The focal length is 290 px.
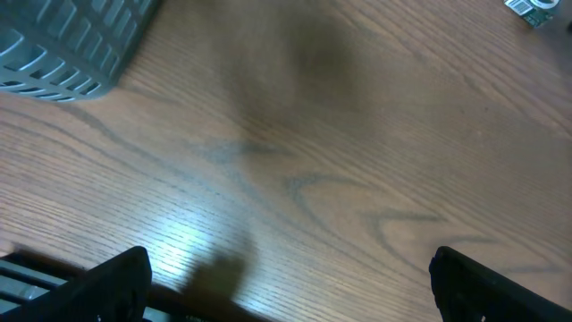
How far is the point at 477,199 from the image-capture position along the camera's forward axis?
384 mm

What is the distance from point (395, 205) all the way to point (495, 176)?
15.3 centimetres

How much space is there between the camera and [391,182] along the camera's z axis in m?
0.36

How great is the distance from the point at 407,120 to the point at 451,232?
157 mm

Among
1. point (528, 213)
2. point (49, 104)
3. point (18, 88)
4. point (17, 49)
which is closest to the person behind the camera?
point (17, 49)

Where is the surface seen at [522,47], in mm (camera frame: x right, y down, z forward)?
(333, -161, 407)

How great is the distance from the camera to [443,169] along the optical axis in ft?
1.24

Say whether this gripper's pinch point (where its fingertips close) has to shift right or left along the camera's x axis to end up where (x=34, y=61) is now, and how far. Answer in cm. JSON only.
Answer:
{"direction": "left", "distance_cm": 15.5}

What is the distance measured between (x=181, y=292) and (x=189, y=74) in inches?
9.54

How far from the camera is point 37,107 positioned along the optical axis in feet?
0.99

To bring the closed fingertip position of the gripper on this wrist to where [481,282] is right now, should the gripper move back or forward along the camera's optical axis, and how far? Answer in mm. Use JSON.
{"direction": "back", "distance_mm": 24}

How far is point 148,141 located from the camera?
31.8 centimetres

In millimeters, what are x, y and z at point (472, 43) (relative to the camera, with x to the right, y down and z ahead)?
(253, -162, 394)

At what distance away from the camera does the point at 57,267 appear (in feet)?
0.98

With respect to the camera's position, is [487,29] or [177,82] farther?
[487,29]

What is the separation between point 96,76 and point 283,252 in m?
0.26

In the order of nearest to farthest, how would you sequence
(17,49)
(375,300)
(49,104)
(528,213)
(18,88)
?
1. (17,49)
2. (18,88)
3. (49,104)
4. (375,300)
5. (528,213)

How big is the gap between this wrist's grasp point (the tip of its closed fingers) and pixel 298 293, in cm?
27.2

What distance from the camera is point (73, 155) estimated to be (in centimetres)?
30.5

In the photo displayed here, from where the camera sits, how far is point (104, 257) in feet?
1.00

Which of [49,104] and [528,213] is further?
[528,213]

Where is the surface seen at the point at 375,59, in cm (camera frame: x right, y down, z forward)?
(11.2, -13.0, 36.8)

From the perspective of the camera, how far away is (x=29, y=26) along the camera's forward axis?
0.16 m

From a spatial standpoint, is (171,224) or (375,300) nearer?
(171,224)

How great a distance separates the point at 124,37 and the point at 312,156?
226 millimetres

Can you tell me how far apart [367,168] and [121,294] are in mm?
316

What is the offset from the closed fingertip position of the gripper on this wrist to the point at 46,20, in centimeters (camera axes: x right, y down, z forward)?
(-14.0, -11.6, 7.2)
